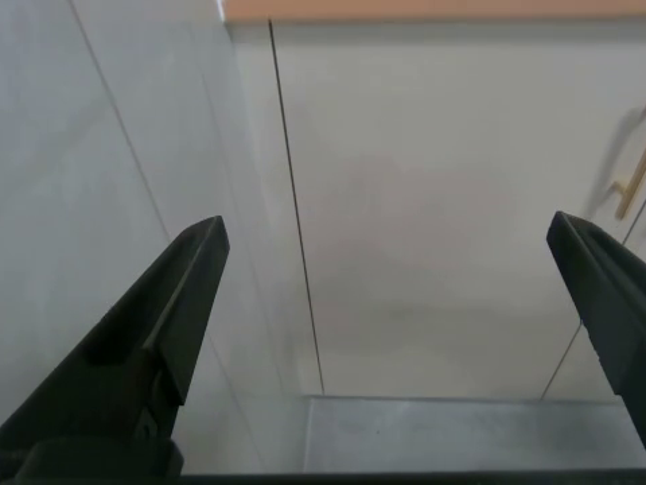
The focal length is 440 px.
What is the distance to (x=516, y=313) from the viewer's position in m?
0.590

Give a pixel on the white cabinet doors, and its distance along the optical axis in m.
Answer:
[469,231], 0.488 m

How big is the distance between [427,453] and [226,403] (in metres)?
0.595

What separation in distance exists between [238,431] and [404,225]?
268 mm

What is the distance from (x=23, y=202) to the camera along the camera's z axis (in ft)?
0.531

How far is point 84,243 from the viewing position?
194 millimetres

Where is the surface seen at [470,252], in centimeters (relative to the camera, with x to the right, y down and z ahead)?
(17.6, 1.2, 51.0)

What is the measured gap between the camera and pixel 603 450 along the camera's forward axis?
788 millimetres

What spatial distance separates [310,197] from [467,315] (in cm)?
29.5

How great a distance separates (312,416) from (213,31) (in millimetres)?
756

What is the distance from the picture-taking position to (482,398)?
2.560 ft

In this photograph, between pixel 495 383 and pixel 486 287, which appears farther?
pixel 495 383

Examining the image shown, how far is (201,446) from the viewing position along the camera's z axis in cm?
32.5

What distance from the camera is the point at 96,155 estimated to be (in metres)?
0.198

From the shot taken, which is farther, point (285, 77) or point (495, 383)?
point (495, 383)

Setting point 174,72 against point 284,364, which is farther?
point 284,364

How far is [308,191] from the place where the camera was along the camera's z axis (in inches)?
18.17

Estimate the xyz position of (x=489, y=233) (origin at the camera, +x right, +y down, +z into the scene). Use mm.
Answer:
(191, -10, 488)
